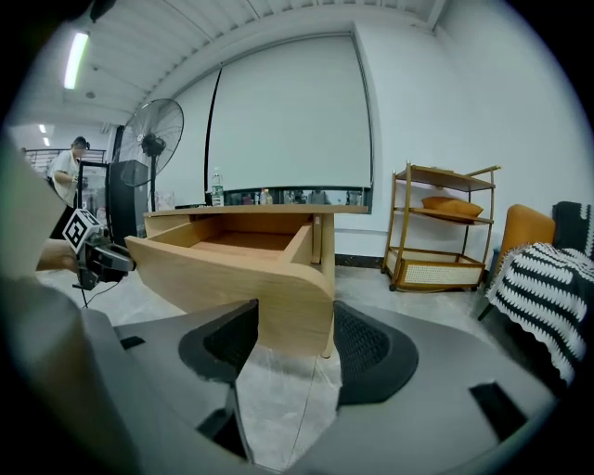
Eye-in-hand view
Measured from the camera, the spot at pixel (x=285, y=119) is 109 cm away.
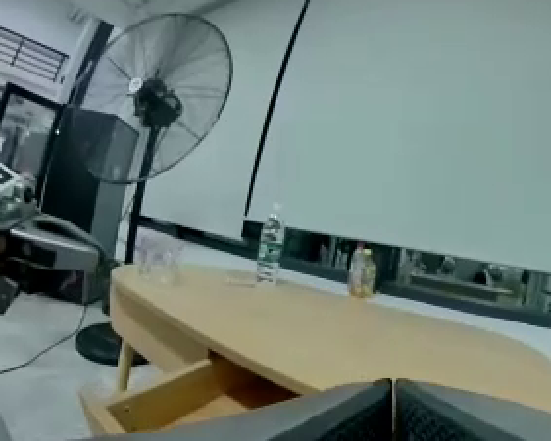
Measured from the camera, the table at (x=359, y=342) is 45 cm away.
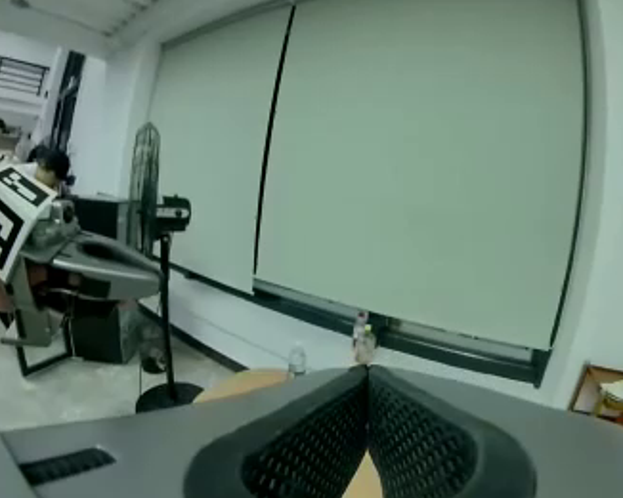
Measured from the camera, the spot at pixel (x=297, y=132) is 165 cm away.
